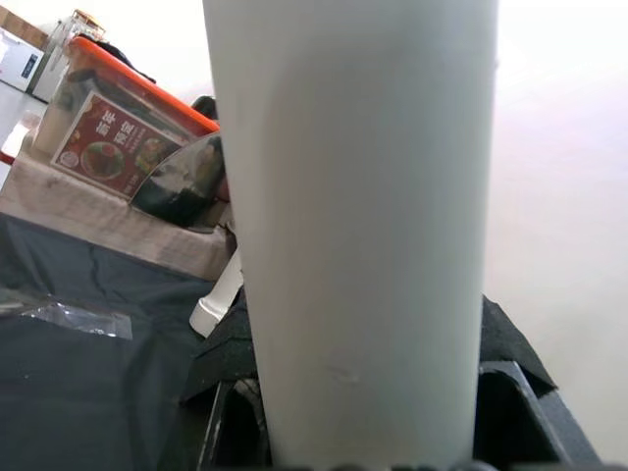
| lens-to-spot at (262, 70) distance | 2 inches |
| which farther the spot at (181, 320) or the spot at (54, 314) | the spot at (181, 320) |
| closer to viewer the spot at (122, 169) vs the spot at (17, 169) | the spot at (17, 169) |
